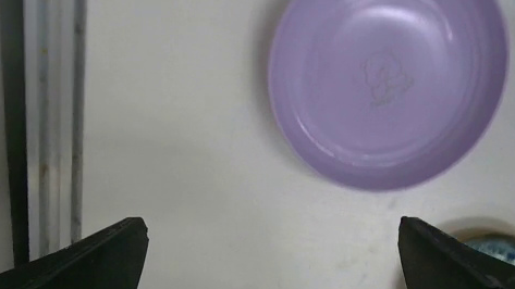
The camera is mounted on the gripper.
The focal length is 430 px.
Operator: gripper to the lavender plate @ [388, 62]: go left or go right?
Robot: right
Operator: How far to go forward till I'm level with the lavender plate?
Robot: 8.6 inches
